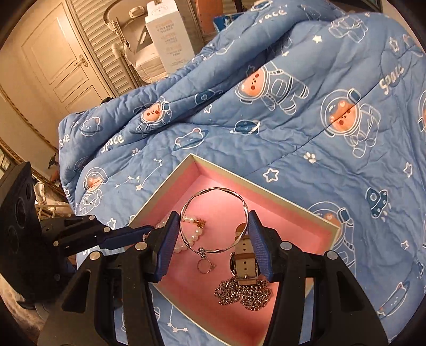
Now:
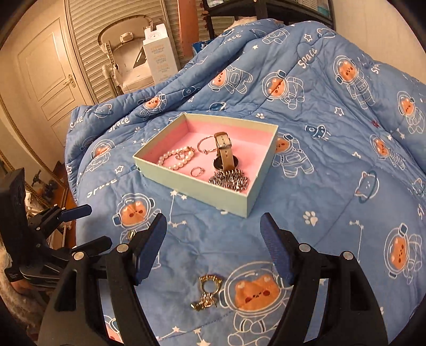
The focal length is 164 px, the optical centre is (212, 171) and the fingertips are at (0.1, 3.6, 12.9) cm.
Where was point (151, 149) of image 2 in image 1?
[149, 211]
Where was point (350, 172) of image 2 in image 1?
[389, 280]
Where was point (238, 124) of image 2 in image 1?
[274, 200]
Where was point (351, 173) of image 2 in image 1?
[389, 282]
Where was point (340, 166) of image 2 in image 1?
[383, 270]
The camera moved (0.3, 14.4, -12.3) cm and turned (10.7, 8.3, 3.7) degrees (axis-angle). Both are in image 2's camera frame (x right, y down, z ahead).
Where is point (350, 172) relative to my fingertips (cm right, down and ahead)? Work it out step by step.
In image 1: (389, 280)
Lens distortion: too large to triangulate
Depth by eye ≈ 20.1 cm
Right of the camera ≈ 22.9 cm
Down from the camera ≈ 0.1 cm
Offset = (right, down, depth) − fingertips = (22.9, 0.1, 20.1) − (0.1, 3.6, 12.9) = (22.8, -3.5, 7.2) cm
Between the fingers? no
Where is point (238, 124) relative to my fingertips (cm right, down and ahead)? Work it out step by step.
In image 1: (274, 200)
Lens distortion: small
With the camera's turn undone = (274, 200) rotated by (-10.7, -8.3, -3.7) degrees = (253, 228)
Parallax in y = 228 − 124 = 104 px
Pixels from centre = 228 − 171 = 57 px
Depth = (focal length × move down − pixels from centre × move ahead) ÷ parallax = (164 × 14.4 − 57 × (-12.3)) ÷ 104 = (2361.6 − (-701.1)) ÷ 104 = 3062.7 ÷ 104 = 29.4 cm
Right of the camera ≈ 4.8 cm
Down from the camera ≈ -8.7 cm
Offset = (right, down, depth) − fingertips = (4.8, -8.7, 29.4) − (0.1, 3.6, 12.9) = (4.7, -12.3, 16.5) cm
Between the fingers? no
